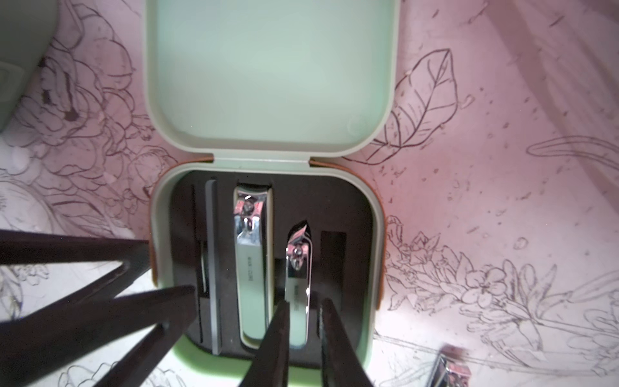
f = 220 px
Q: Based on this wrist cam shot, is the lid at <271, 75> left of where the TCP is now? Return a boolean.
A: true
Q: What forward advance puts the fingertips level with the lid at <271, 75>, in inches? Round it.
A: 2 inches.
Q: Figure out if the end effector must move up or down in its own image frame to point at the small clipper at <299, 238>.
A: Nudge it up.
